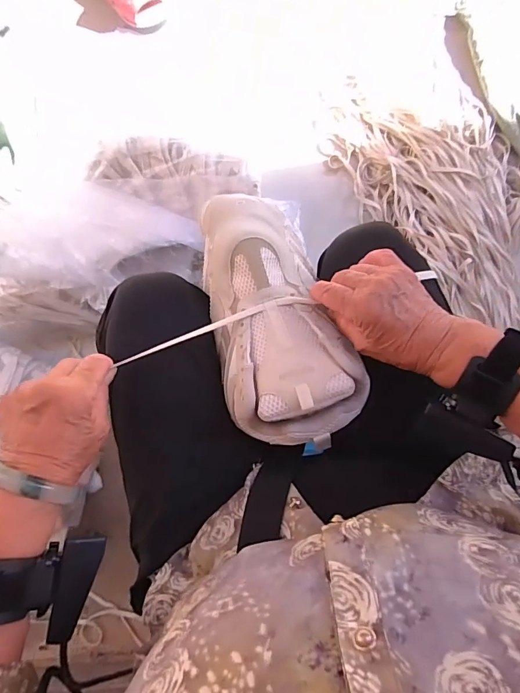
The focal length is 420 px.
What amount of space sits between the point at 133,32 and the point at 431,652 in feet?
3.852

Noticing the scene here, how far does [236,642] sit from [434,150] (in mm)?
861

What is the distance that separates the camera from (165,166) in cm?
73.8

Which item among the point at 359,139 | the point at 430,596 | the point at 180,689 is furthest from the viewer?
the point at 359,139

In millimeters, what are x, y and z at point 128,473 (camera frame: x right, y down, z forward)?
(-125, 120, 400)

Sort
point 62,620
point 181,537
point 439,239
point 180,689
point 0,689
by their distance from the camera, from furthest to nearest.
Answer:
point 439,239
point 181,537
point 62,620
point 0,689
point 180,689

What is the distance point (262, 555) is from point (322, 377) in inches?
5.70

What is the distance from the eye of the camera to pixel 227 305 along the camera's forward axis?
40.4cm

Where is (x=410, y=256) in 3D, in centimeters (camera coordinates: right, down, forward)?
(15.6, -9.3, 43.9)

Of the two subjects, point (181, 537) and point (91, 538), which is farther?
point (181, 537)

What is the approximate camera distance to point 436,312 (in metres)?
0.339

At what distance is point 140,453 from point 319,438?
0.551ft

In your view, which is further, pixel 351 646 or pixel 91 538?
pixel 91 538

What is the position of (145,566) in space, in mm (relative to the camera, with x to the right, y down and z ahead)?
(-101, 194, 373)

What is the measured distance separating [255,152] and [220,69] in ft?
0.723

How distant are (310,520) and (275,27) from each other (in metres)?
1.134

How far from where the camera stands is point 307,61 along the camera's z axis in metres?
0.937

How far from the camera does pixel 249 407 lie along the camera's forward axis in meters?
0.350

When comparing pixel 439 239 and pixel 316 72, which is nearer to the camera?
pixel 439 239

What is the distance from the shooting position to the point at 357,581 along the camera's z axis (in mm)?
206

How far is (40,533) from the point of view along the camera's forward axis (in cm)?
28.6

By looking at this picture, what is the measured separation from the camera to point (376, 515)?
255 mm

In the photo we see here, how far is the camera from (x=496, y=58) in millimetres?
867
